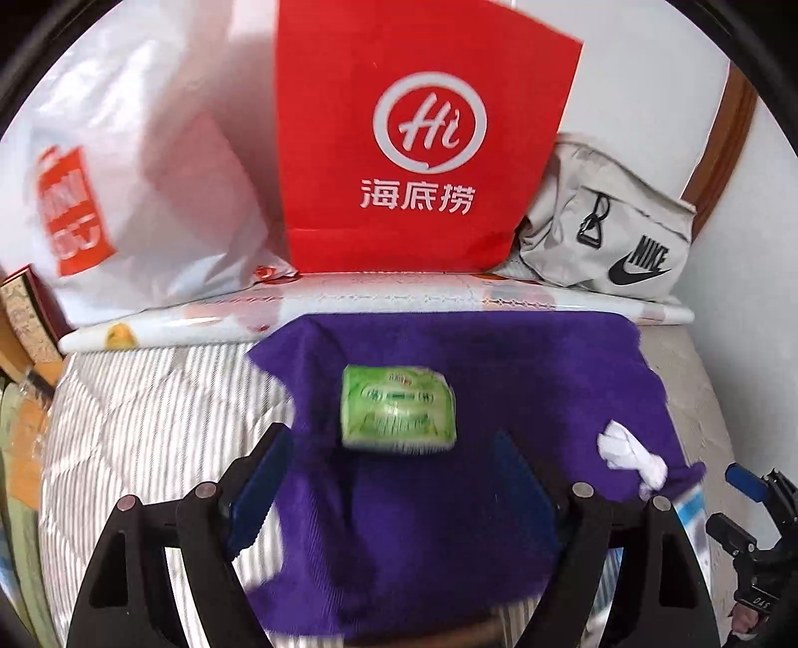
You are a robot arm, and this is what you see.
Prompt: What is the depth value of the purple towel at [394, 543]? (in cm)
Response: Its depth is about 16.3 cm.

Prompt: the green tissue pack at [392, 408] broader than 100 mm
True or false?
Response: false

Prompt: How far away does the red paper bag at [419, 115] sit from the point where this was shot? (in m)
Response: The red paper bag at [419, 115] sits about 0.173 m away.

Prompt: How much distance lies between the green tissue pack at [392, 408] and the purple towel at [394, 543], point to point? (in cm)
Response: 8.8 cm or so.

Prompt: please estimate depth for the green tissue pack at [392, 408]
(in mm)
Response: Roughly 191 mm from the viewpoint.

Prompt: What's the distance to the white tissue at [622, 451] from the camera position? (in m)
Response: It's about 0.204 m away.

